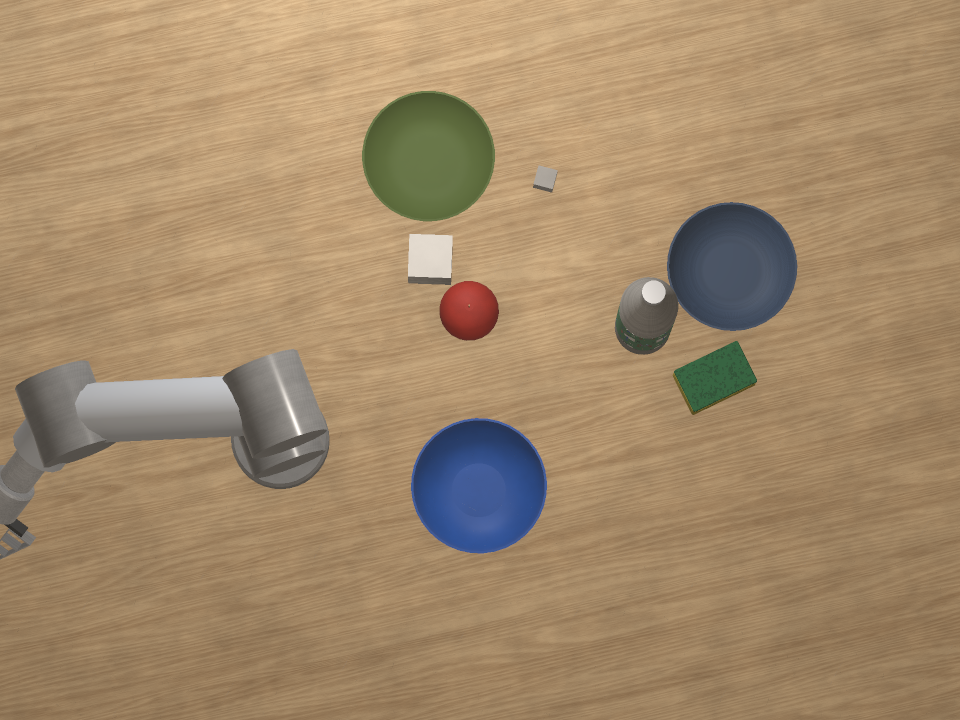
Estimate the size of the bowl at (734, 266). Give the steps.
Real size ≈ 17.4 cm
Edge pixels: (667, 266), (796, 266)
Size in the image = 796 - 667 = 129 px
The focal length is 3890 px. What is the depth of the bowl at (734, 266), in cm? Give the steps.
Depth = focal length × real size / size in the image = 3890 × 17.4 / 129 = 524.7 cm
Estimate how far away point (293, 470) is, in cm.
519.9
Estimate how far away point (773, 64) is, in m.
5.316
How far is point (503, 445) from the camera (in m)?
5.221
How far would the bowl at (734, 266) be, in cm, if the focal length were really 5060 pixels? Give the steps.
Depth = focal length × real size / size in the image = 5060 × 17.4 / 129 = 682.5 cm
